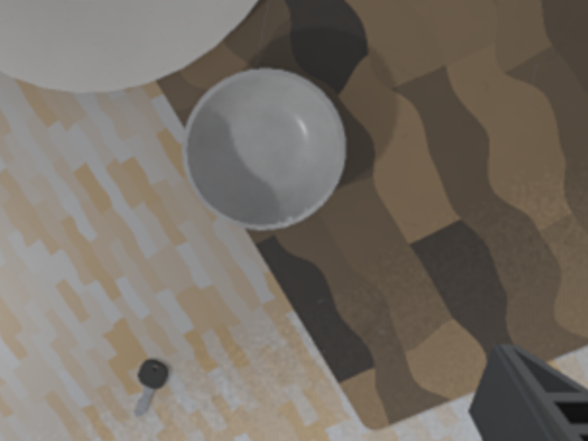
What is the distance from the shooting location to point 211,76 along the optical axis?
39.7 centimetres

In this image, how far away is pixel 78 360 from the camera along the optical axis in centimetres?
44.4

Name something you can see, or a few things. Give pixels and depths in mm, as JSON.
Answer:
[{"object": "key", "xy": [149, 382], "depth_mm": 445}, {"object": "bowl", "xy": [264, 149], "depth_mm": 405}]

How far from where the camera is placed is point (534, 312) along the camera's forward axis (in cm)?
44.0

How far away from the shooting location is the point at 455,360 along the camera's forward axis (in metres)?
0.45

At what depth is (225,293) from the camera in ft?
1.42
